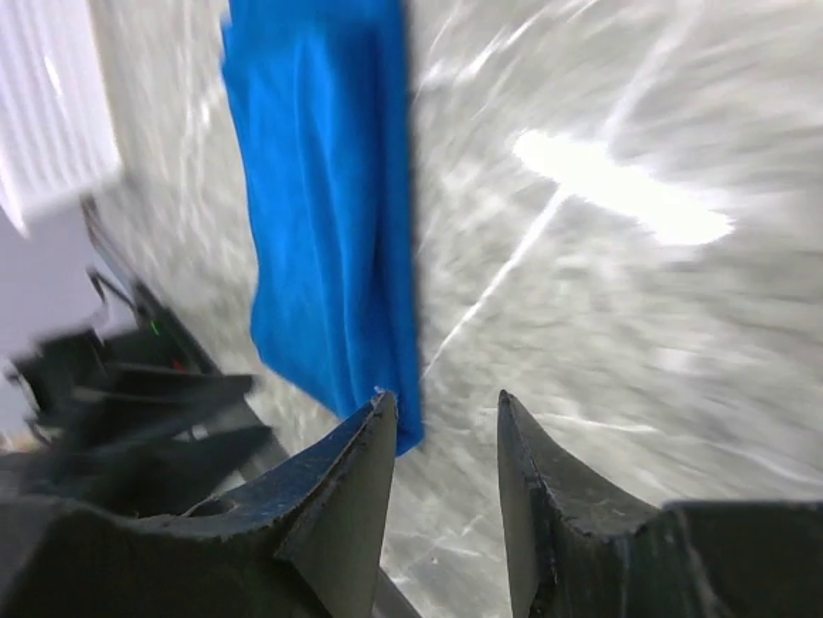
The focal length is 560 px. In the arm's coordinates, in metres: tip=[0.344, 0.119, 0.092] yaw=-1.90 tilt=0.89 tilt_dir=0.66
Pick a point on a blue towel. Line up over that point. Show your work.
Blue towel: at (333, 213)
Where the gripper would land: (611, 323)
Offset right in the image ≈ -0.148 m
Offset up in the image ≈ 0.020 m
Image right, in the arm's axes = (cos(yaw), sin(yaw)) = (cos(-1.90), sin(-1.90)) = (-0.323, -0.946)
Image up, in the arm's axes = (-sin(yaw), cos(yaw)) = (0.946, -0.323)
Move = offset right * image right + offset up * image up = -0.148 * (-0.323, -0.946) + 0.020 * (0.946, -0.323) = (0.067, 0.134) m
Target = tip + move = (0.344, 0.119) + (0.067, 0.134) = (0.411, 0.253) m
Length of the move = sqrt(0.067^2 + 0.134^2) = 0.150 m
Lined up before moving (within 0.02 m)? 0.150 >= 0.02, so no
